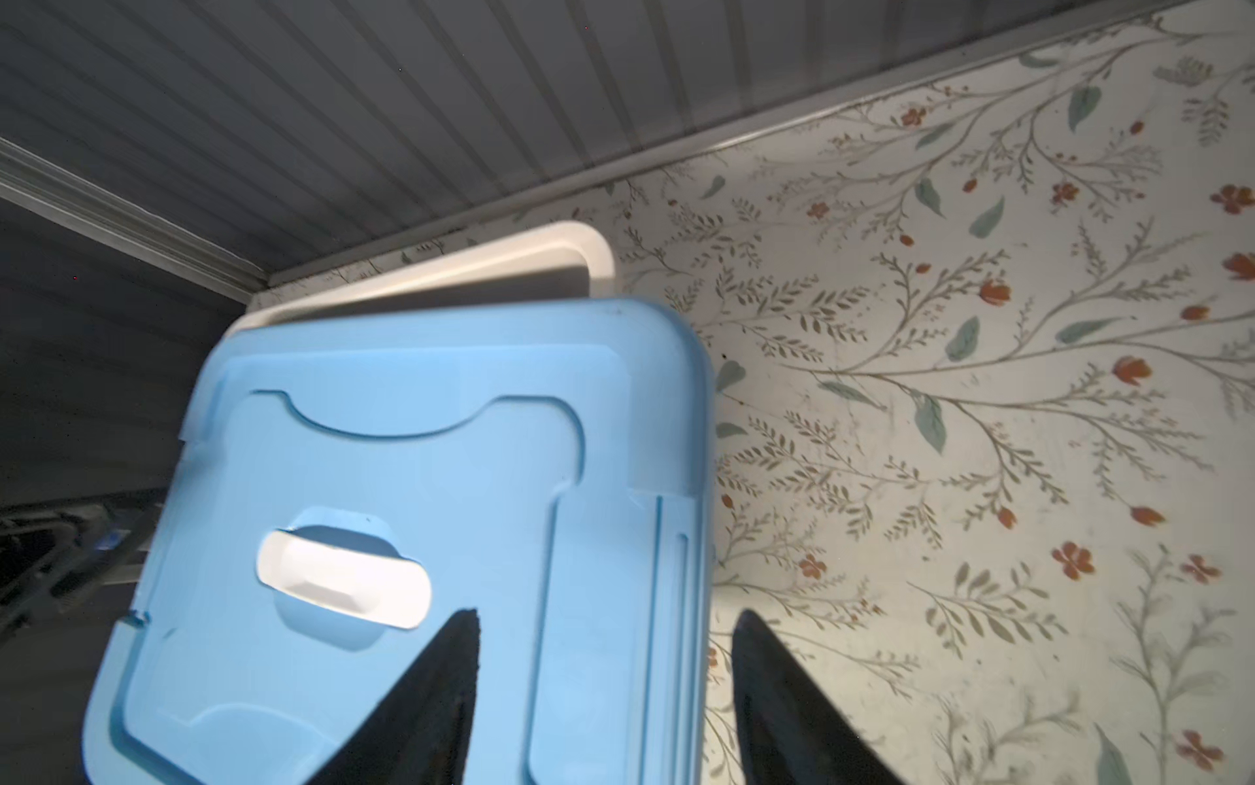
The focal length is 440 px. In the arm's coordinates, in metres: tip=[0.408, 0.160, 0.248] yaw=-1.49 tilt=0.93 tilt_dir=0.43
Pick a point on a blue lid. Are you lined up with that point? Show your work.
Blue lid: pixel (485, 443)
Spot straight below the gripper: (671, 614)
Gap right in the picture: about -0.074 m
Gap up in the picture: about 0.059 m
Picture right, in the arm's axes = (cos(yaw), sin(yaw)) = (cos(-1.49), sin(-1.49)) = (0.081, -0.997)
Picture up, in the arm's axes = (-sin(yaw), cos(yaw)) = (0.997, 0.081)
Move = gap right * picture right + gap up * picture up = -0.074 * (0.081, -0.997) + 0.059 * (0.997, 0.081) = (0.053, 0.079) m
Goal = tip + move = (0.408, 0.160) + (0.053, 0.079) = (0.461, 0.239) m
Distance to move = sqrt(0.053^2 + 0.079^2) = 0.095 m
Lined up (within 0.02 m)? 0.095 >= 0.02, so no
